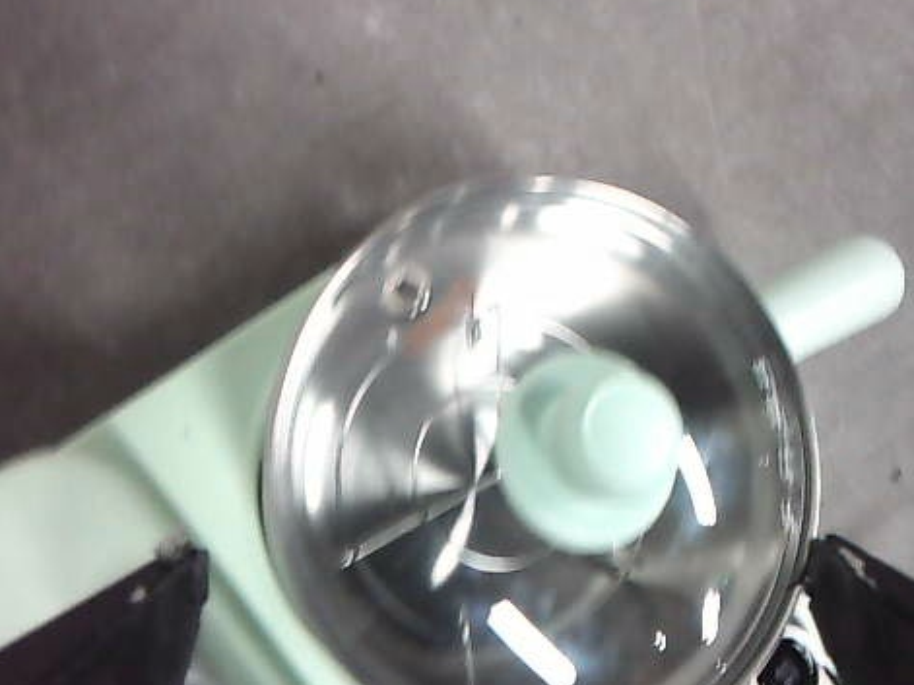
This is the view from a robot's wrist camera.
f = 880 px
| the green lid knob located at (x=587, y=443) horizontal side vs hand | right |
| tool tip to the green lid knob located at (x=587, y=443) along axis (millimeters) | 75 |
